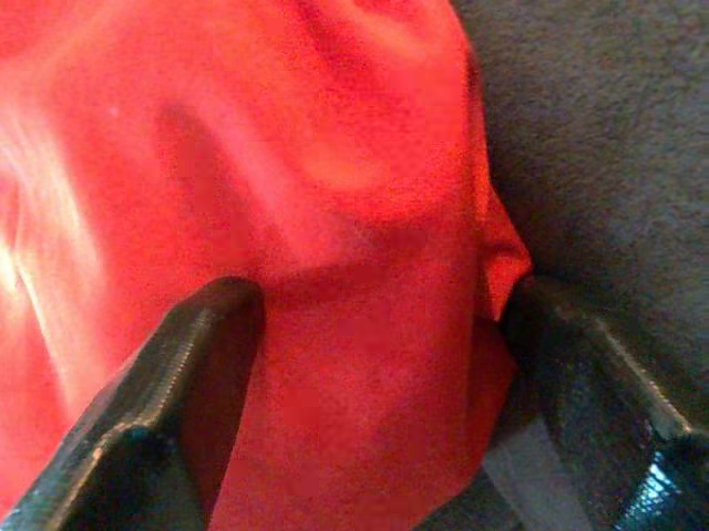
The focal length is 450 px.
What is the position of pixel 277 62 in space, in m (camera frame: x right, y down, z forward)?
(-0.015, -0.039, 0.086)

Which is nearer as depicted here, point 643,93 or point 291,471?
point 643,93

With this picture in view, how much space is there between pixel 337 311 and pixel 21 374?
0.109m

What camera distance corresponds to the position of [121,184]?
10.5cm

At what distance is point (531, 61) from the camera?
8.2cm

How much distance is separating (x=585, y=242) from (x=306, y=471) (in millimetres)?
77

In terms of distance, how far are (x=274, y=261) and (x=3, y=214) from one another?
0.311 feet

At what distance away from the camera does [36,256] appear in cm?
12.7

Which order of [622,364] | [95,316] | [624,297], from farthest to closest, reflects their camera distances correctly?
[95,316], [624,297], [622,364]

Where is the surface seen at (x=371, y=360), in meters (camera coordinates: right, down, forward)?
(0.003, 0.020, 0.095)

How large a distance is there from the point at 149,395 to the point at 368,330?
4.6 centimetres

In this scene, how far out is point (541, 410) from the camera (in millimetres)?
86

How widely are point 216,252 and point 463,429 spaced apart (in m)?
0.067

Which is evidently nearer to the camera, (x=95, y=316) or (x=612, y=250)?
(x=612, y=250)

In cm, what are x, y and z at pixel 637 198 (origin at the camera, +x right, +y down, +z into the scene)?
(4.9, -1.2, 8.0)

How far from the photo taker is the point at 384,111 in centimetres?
8.4

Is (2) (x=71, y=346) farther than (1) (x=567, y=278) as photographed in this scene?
Yes

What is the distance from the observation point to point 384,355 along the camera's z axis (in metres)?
0.093

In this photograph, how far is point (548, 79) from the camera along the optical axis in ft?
0.269

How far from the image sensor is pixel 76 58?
0.102m

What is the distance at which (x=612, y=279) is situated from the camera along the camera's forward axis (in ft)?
0.284

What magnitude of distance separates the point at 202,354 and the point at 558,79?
0.254ft

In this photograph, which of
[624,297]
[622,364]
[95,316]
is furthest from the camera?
[95,316]
